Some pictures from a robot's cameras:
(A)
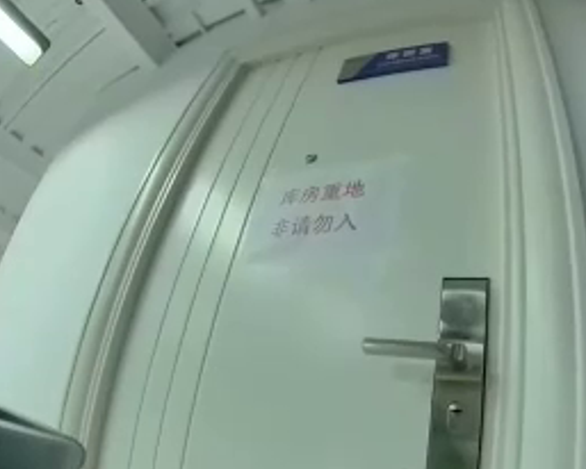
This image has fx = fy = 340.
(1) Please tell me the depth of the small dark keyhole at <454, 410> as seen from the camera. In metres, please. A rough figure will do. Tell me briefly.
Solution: Maybe 0.36 m.
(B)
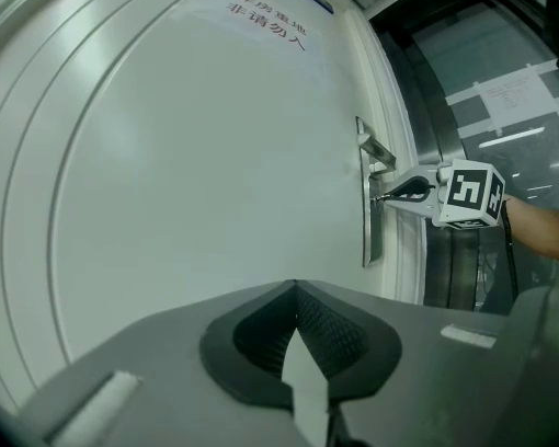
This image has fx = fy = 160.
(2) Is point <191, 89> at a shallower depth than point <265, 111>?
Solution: Yes.
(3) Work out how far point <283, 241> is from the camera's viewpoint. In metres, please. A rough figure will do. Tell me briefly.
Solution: Roughly 0.21 m from the viewpoint.
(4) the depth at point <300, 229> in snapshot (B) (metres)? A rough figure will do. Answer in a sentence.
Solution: I'd say 0.22 m.
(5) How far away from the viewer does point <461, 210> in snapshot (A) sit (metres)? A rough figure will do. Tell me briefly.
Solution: About 0.53 m from the camera.
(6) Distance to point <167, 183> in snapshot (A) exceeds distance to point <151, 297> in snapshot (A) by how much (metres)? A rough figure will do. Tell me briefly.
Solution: About 0.18 m further away.
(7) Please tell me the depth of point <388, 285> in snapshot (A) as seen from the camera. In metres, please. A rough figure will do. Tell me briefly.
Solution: 0.52 m from the camera.
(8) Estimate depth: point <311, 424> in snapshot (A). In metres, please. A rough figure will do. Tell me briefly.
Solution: 0.46 m, roughly.
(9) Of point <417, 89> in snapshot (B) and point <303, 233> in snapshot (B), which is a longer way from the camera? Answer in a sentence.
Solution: Point <417, 89> in snapshot (B) is deeper.
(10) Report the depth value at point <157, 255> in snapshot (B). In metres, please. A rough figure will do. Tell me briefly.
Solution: Close to 0.14 m.
